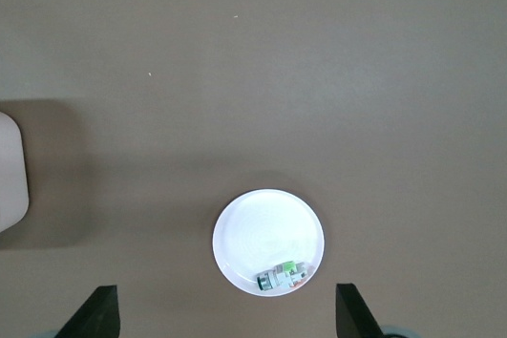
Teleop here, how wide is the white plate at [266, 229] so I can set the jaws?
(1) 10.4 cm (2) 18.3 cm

(2) 18.3 cm

